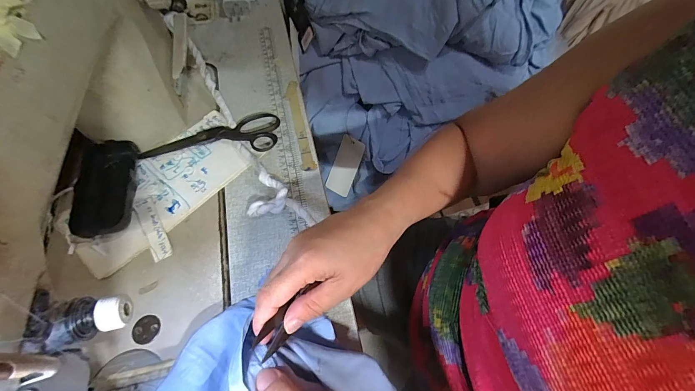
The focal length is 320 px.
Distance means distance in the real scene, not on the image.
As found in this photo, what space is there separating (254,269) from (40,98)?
0.21 meters

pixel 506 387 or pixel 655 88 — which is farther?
pixel 506 387

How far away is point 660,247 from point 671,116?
0.247ft

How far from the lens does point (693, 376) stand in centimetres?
15.6

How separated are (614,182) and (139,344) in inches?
15.49

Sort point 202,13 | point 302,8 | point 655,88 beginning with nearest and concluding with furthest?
1. point 655,88
2. point 202,13
3. point 302,8

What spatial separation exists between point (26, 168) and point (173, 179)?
207 mm

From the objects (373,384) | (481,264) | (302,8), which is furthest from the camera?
(302,8)

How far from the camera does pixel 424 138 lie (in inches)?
22.10

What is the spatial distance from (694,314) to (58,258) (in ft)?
1.61

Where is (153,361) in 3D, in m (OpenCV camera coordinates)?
(-0.171, 0.147, 0.279)

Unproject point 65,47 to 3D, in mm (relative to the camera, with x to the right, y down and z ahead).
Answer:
(-190, -100, 212)

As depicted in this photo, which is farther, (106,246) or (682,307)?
(106,246)

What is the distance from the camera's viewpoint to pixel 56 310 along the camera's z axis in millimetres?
175

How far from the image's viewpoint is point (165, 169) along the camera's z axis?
375 millimetres

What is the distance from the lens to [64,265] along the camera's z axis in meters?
0.31

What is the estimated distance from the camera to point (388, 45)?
51.2cm

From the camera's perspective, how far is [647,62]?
0.20m

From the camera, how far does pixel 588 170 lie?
21.8 cm

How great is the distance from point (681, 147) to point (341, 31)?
18.56 inches

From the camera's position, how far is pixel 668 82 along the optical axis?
0.19m

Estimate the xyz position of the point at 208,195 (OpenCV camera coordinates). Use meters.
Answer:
(-0.158, 0.000, 0.359)

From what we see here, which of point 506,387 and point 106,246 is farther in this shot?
point 106,246
